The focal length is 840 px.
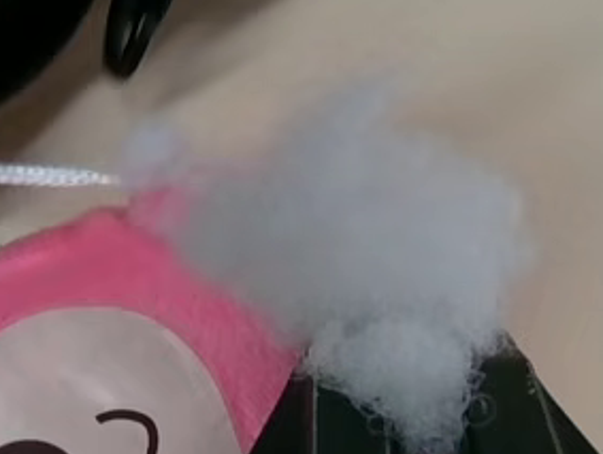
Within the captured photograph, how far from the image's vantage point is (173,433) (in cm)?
9.7

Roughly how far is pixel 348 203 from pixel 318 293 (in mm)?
11

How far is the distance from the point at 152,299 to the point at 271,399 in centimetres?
1.9

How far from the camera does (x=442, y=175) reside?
96 millimetres

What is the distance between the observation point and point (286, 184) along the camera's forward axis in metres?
0.097

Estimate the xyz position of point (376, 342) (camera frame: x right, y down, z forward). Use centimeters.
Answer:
(0.7, 1.1, 7.8)

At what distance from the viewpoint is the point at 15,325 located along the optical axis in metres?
0.104

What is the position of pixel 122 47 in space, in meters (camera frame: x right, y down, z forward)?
(-0.022, -0.022, 0.106)

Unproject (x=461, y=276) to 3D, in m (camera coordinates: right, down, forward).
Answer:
(0.017, 0.005, 0.086)

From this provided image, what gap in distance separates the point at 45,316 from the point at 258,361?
0.028 m

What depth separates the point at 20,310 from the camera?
0.105m

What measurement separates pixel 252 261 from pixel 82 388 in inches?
1.03

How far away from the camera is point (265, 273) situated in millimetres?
94

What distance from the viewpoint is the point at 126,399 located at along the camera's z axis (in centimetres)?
9.9

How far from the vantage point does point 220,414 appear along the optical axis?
96mm

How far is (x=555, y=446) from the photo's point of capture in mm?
68
